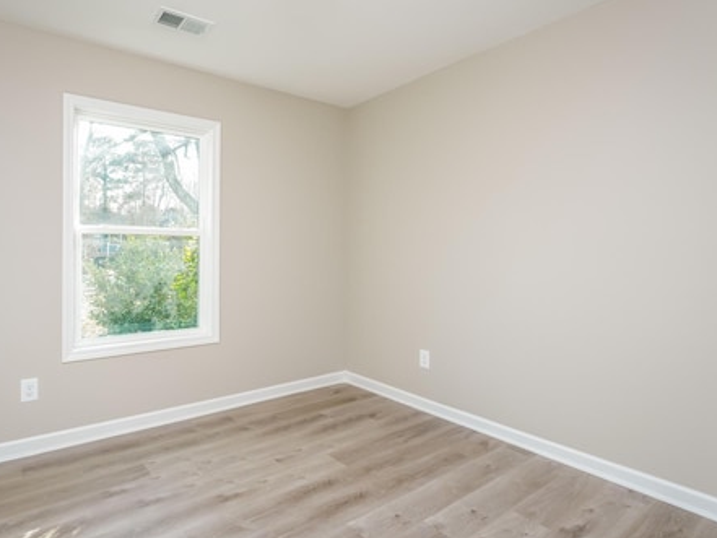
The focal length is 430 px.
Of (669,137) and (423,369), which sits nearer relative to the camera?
(669,137)

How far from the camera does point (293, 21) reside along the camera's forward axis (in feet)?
8.05

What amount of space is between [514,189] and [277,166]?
6.03ft

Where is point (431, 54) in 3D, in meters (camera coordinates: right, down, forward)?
(0.49, -1.47, 2.97)

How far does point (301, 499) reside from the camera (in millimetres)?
2158

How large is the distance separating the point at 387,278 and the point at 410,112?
1358 millimetres

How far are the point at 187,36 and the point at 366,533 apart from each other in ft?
9.43

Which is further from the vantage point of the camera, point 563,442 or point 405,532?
point 563,442

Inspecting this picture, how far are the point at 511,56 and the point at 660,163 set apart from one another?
112 cm

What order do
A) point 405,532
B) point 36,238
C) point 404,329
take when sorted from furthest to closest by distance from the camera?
point 404,329 → point 36,238 → point 405,532

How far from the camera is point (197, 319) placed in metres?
3.24

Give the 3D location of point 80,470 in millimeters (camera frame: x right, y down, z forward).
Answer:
(-1551, 1118, 2299)

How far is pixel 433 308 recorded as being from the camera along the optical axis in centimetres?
337

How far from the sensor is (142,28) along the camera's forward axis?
2415 mm

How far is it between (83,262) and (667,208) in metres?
3.34

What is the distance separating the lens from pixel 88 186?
2.68m

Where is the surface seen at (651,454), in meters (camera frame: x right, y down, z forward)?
(1.45, 0.93, 2.37)

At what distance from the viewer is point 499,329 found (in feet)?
9.72

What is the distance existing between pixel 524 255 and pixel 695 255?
2.71 feet

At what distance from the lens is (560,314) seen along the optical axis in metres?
2.68

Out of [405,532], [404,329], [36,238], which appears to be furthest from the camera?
[404,329]

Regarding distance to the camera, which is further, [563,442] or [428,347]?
[428,347]

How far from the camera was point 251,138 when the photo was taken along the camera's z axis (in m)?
3.36
